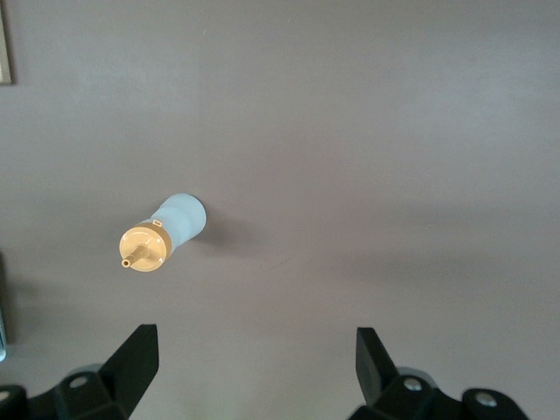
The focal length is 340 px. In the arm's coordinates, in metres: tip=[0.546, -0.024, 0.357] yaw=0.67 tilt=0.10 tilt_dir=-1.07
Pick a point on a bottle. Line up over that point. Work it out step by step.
Bottle: pixel (179, 220)
Spot straight below the gripper: (276, 200)
Error right in the picture ≈ -0.118 m
Error up in the picture ≈ -0.006 m
Picture right, in the arm's axes = (cos(yaw), sin(yaw)) = (cos(0.67), sin(0.67)) = (0.784, 0.621)
Picture up, in the arm's axes = (-sin(yaw), cos(yaw)) = (-0.621, 0.784)
Move = error right * picture right + error up * picture up = -0.118 * (0.784, 0.621) + (-0.006) * (-0.621, 0.784) = (-0.089, -0.078) m
New position = tip + move = (0.546, -0.024) + (-0.089, -0.078) = (0.457, -0.102) m
Length of the move = sqrt((-0.089)^2 + (-0.078)^2) = 0.118 m
Lined up already (within 0.02 m)? 0.118 >= 0.02, so no
